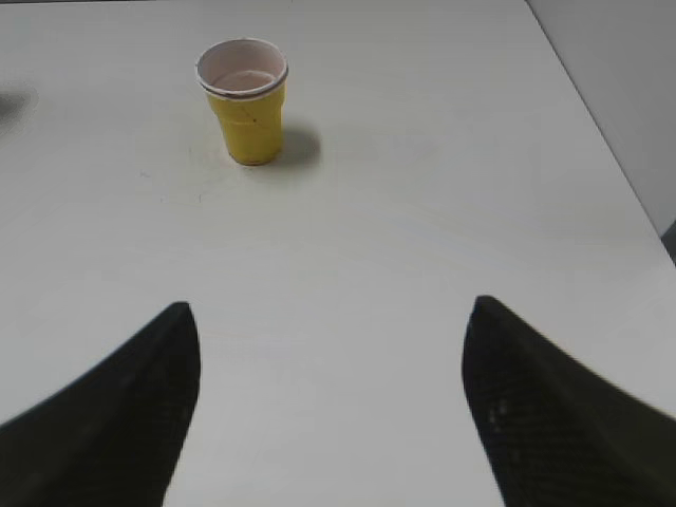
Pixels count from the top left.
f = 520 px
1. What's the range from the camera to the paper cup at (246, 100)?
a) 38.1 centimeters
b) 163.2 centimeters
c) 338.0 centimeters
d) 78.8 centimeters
a) 38.1 centimeters
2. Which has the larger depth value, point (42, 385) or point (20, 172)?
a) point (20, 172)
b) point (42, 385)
a) point (20, 172)
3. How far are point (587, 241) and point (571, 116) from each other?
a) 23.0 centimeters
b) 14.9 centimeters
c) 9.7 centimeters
b) 14.9 centimeters
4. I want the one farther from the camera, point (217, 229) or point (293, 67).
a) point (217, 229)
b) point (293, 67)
b) point (293, 67)
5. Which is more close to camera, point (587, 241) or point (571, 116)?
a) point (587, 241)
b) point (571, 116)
a) point (587, 241)
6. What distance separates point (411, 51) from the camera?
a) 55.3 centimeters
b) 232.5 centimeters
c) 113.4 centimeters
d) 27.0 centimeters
a) 55.3 centimeters
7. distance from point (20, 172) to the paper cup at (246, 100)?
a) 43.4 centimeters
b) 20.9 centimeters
b) 20.9 centimeters
